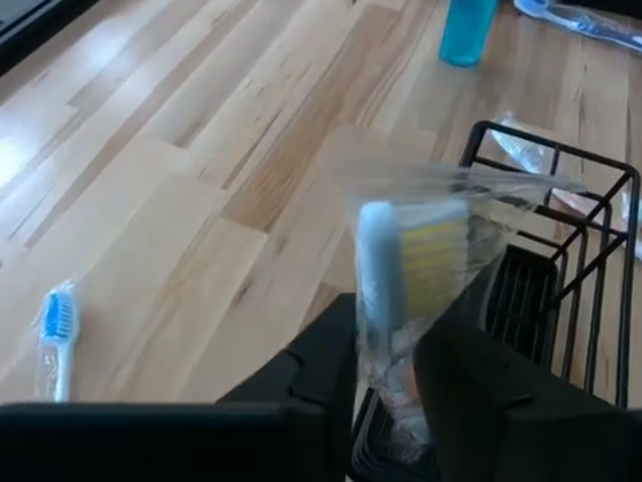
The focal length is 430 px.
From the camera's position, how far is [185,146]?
0.328 metres

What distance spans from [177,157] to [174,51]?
128 mm

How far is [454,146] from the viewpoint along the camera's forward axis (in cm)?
32.7

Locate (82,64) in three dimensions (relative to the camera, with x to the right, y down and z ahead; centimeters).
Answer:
(-20.3, -15.0, 37.9)

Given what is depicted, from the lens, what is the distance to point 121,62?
0.382 m

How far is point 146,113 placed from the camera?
347 mm

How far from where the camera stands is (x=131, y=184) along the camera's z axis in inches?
12.16

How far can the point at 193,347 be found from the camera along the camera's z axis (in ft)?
0.802

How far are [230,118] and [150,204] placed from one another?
0.095 m

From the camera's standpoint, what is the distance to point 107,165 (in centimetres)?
31.8

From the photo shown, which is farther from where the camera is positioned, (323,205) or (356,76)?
(356,76)

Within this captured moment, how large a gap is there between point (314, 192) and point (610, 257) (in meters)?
0.201

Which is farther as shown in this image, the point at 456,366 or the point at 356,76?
the point at 356,76

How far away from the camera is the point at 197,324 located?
252 mm

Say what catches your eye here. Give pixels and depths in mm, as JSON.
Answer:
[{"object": "plastic-wrapped toothbrush", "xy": [397, 261], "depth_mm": 81}]

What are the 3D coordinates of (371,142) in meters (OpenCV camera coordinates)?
(0.039, -0.075, 0.329)

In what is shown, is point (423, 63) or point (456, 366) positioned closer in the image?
point (456, 366)

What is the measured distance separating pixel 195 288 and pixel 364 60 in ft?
0.821
